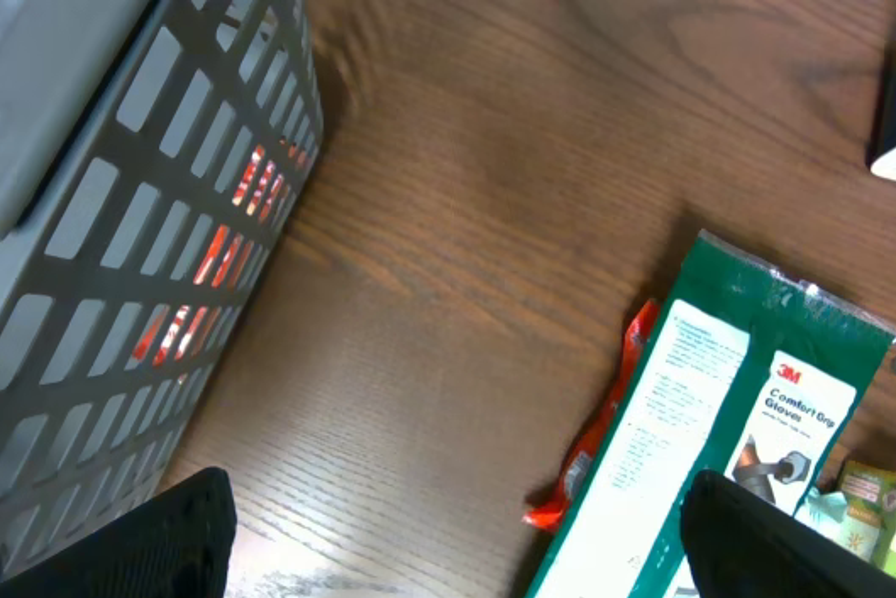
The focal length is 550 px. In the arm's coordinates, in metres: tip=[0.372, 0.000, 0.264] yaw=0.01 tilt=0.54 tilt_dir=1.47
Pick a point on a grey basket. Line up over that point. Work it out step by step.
Grey basket: pixel (27, 293)
Where the gripper would land: (423, 390)
Gap right in the image ~ -0.096 m
Gap up in the image ~ 0.038 m
Image right, in the arm's axes = (cos(yaw), sin(yaw)) = (cos(0.01), sin(0.01)) = (1.000, 0.010)
Image up, in the arm's axes = (-sin(yaw), cos(yaw)) = (-0.010, 1.000)
Move = gap right * image right + gap up * image up = -0.096 * (1.000, 0.010) + 0.038 * (-0.010, 1.000) = (-0.096, 0.037) m
New position = tip + move = (0.372, 0.000) + (-0.096, 0.037) = (0.276, 0.037) m
Distance to move = sqrt((-0.096)**2 + 0.037**2) = 0.103 m
Lined up before the move (within 0.02 m)? 0.103 >= 0.02, so no
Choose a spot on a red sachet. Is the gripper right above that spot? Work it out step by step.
Red sachet: pixel (542, 517)
Where the gripper would land: (423, 390)
Gap right in the image ~ 0.078 m
Gap up in the image ~ -0.081 m
Image right, in the arm's axes = (cos(yaw), sin(yaw)) = (cos(0.01), sin(0.01)) = (1.000, 0.010)
Image up, in the arm's axes = (-sin(yaw), cos(yaw)) = (-0.010, 1.000)
Move = gap right * image right + gap up * image up = 0.078 * (1.000, 0.010) + (-0.081) * (-0.010, 1.000) = (0.079, -0.080) m
New position = tip + move = (0.372, 0.000) + (0.079, -0.080) = (0.451, -0.080) m
Distance to move = sqrt(0.079**2 + (-0.080)**2) = 0.112 m
Lined up (within 0.02 m)? 0.112 >= 0.02, so no
